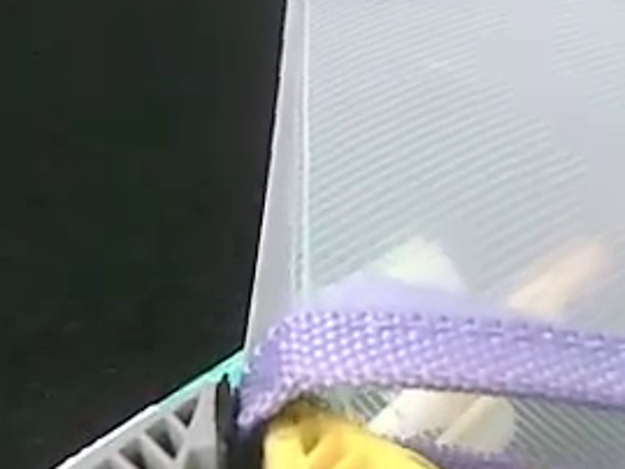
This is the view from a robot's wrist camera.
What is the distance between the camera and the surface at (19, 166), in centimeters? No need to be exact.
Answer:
roughly 27 centimeters
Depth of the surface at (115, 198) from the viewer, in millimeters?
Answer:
roughly 259 millimeters
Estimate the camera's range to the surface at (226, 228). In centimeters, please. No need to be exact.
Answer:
roughly 25 centimeters
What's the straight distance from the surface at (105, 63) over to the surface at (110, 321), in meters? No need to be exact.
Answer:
roughly 0.09 meters
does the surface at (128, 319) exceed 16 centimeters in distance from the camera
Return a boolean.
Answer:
true
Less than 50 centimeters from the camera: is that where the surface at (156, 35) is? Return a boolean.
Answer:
true
